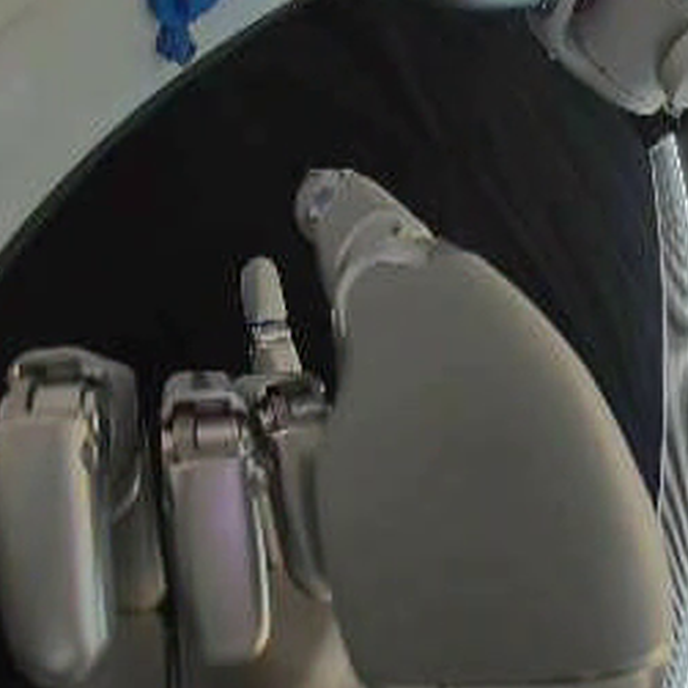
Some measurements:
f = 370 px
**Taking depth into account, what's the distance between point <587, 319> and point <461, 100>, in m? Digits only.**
0.687

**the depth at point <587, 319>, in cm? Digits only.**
104.9

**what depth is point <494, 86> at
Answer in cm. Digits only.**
109.8

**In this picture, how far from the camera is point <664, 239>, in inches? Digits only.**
60.7

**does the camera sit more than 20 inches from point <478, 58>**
Yes.

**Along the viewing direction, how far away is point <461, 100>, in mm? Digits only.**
991

